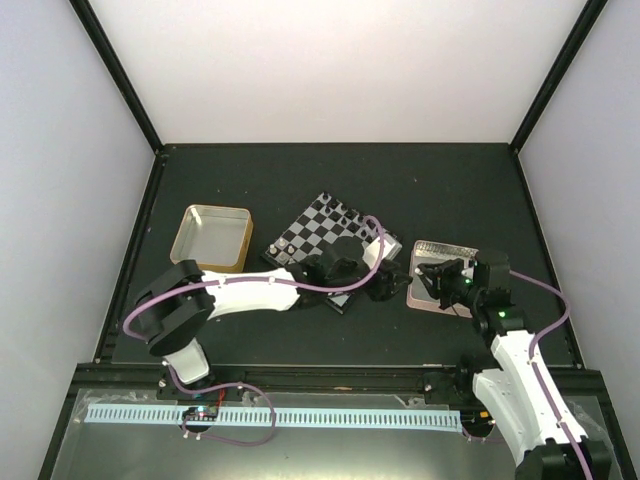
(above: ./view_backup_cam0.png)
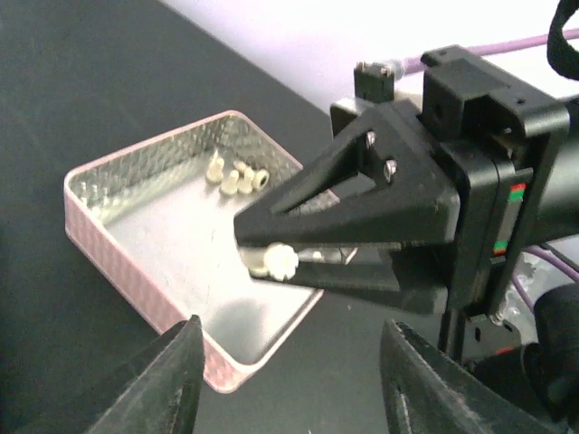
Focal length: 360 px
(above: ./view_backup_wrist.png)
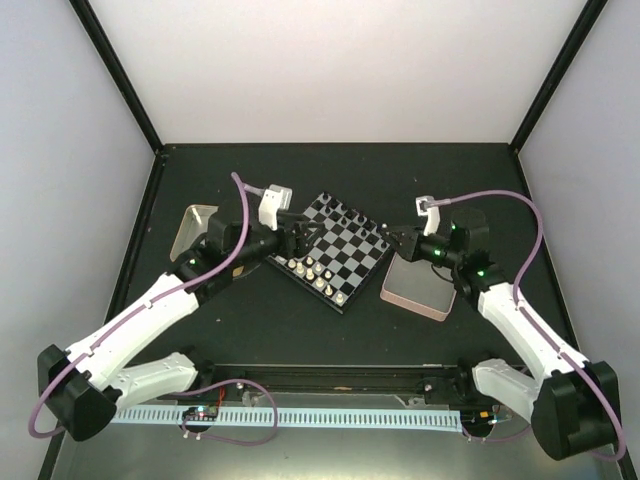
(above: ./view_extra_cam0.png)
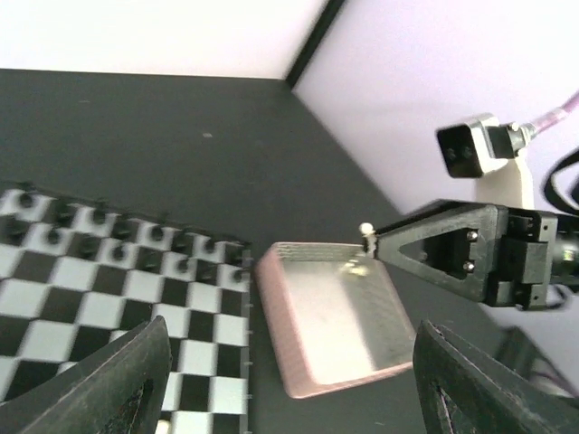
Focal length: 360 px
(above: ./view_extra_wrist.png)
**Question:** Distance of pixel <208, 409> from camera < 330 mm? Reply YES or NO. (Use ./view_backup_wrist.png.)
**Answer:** YES

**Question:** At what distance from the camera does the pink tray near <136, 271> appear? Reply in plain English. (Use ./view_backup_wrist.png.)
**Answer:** Roughly 208 mm from the viewpoint.

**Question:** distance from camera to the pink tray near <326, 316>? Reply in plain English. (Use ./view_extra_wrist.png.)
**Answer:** The camera is 462 mm from the pink tray near <326, 316>.

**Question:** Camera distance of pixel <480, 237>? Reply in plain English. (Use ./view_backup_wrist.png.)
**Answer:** Roughly 115 mm from the viewpoint.

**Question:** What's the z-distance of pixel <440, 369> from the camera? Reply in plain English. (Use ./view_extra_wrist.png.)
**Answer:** 79 mm.

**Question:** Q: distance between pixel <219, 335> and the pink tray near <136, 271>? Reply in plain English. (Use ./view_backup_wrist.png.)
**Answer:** They're about 77 mm apart.

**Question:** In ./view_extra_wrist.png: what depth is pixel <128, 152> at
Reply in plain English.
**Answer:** I'd say 469 mm.

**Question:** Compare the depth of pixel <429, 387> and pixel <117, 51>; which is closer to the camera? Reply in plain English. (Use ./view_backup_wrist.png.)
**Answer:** Closer: pixel <429, 387>

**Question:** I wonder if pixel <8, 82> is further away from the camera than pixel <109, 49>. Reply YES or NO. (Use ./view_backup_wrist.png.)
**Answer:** NO

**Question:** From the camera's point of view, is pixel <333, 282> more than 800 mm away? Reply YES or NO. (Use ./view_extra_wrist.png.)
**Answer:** NO

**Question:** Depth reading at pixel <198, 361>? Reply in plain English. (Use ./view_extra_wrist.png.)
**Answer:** Pixel <198, 361> sits about 337 mm away.

